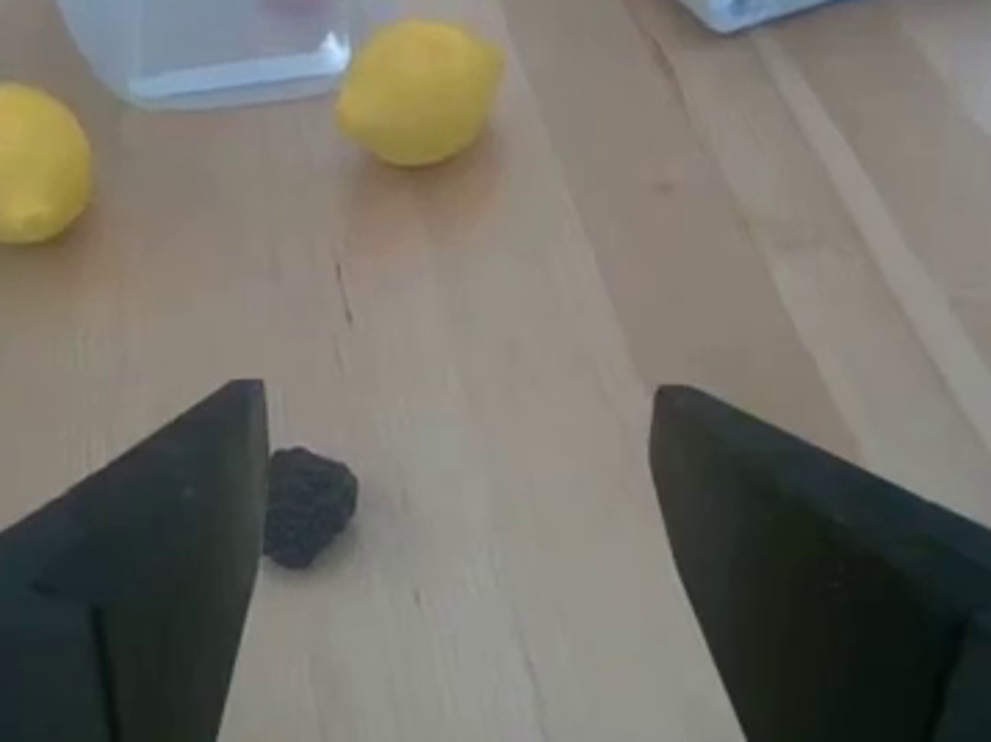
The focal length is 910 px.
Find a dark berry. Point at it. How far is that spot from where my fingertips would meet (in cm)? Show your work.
Where the fingertips would meet: pixel (464, 455), depth ~ 10.9 cm
Dark berry: pixel (314, 483), depth ~ 21.0 cm
Forward = object depth - fingertip depth = 21.0 - 10.9 = 10.1 cm
Right of the fingertips ~ -2.5 cm
Down from the fingertips ~ 2.4 cm
Total distance = sqrt(forward**2 + right**2 + down**2) = sqrt(10.1**2 + (-2.5)**2 + 2.4**2) = 10.7 cm
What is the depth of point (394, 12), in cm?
33.2
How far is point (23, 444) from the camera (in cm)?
23.2
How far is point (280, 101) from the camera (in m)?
0.308
